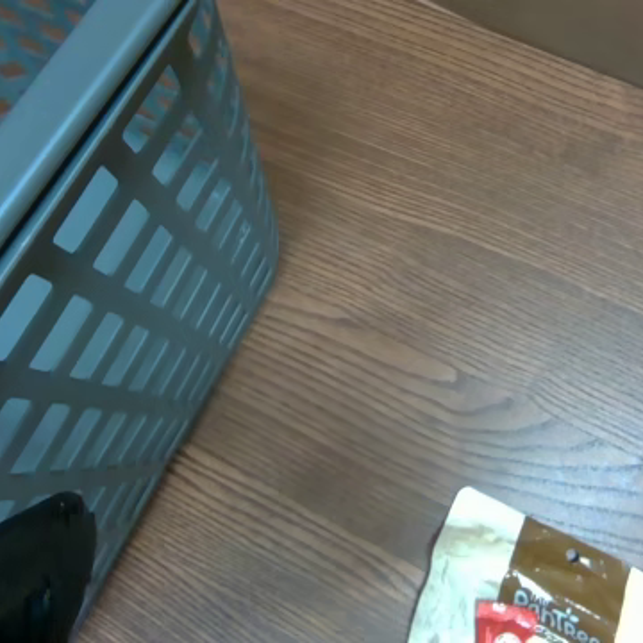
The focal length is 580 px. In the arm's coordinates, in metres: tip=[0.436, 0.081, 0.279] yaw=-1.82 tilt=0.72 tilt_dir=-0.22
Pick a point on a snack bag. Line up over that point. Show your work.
Snack bag: pixel (506, 561)
Where the gripper would land: (401, 493)
Gap right in the image ≈ 0.062 m
Gap up in the image ≈ -0.039 m
Image right, in the arm's axes = (cos(yaw), sin(yaw)) = (cos(-1.82), sin(-1.82)) = (-0.247, -0.969)
Image up, in the arm's axes = (-sin(yaw), cos(yaw)) = (0.969, -0.247)
Move = gap right · image right + gap up · image up = 0.062 · (-0.247, -0.969) + (-0.039) · (0.969, -0.247) = (-0.053, -0.050) m
Target = tip + move = (0.436, 0.081) + (-0.053, -0.050) = (0.383, 0.031) m
Length of the move = √((-0.053)² + (-0.050)²) = 0.073 m
Already lined up (within 0.02 m)? 0.073 ≥ 0.02, so no
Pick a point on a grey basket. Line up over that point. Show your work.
Grey basket: pixel (45, 324)
Where the gripper would land: (401, 493)
Gap right in the image ≈ -0.113 m
Gap up in the image ≈ 0.055 m
Image right, in the arm's axes = (cos(yaw), sin(yaw)) = (cos(-1.82), sin(-1.82)) = (-0.247, -0.969)
Image up, in the arm's axes = (-sin(yaw), cos(yaw)) = (0.969, -0.247)
Move = gap right · image right + gap up · image up = -0.113 · (-0.247, -0.969) + 0.055 · (0.969, -0.247) = (0.081, 0.096) m
Target = tip + move = (0.436, 0.081) + (0.081, 0.096) = (0.517, 0.177) m
Length of the move = √(0.081² + 0.096²) = 0.126 m
Already lined up (within 0.02 m)? 0.126 ≥ 0.02, so no
